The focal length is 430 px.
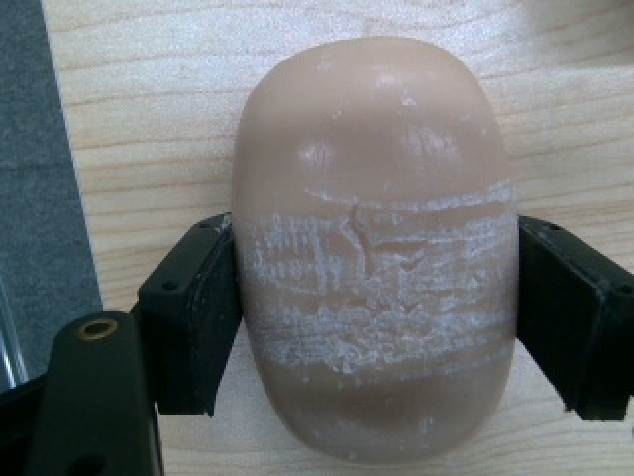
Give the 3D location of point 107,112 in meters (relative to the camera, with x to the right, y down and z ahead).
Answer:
(-0.049, -0.029, 0.102)

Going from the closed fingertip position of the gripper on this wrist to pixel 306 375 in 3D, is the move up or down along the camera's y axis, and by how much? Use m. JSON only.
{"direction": "down", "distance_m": 0.022}

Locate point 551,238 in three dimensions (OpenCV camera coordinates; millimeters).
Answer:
(43, 0, 77)

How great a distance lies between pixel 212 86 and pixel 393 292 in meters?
0.064

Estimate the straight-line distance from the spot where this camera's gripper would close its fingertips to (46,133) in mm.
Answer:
815

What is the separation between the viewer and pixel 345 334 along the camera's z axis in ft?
0.232

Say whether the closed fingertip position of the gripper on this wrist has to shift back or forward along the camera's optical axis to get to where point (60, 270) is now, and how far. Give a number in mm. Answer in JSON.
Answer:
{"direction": "forward", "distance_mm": 679}

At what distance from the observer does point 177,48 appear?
98 millimetres

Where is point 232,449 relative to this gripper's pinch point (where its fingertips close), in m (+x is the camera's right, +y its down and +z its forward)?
(-0.036, 0.055, 0.006)

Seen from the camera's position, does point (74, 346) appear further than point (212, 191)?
No

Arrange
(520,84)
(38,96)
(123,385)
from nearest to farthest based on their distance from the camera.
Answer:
1. (123,385)
2. (520,84)
3. (38,96)

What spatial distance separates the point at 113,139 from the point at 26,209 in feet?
2.689

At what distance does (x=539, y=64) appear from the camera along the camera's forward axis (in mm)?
94

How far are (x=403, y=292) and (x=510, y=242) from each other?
0.021 meters

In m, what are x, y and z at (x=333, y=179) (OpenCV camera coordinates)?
(0.003, -0.009, 0.066)

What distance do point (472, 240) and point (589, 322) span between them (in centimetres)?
2.2

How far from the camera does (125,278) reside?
0.109 m

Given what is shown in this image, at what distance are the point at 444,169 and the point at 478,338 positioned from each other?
0.094 ft

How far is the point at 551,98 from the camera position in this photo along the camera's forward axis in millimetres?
96

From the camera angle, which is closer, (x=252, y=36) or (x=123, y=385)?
(x=123, y=385)

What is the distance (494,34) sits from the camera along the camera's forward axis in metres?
0.094

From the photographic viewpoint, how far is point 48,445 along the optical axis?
4.8 cm

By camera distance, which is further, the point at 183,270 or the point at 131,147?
the point at 131,147

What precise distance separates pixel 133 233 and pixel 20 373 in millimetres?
942

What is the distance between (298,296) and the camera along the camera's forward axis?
0.232 feet

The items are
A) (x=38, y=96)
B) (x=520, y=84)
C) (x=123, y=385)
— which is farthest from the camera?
(x=38, y=96)

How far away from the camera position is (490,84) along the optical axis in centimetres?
9.6
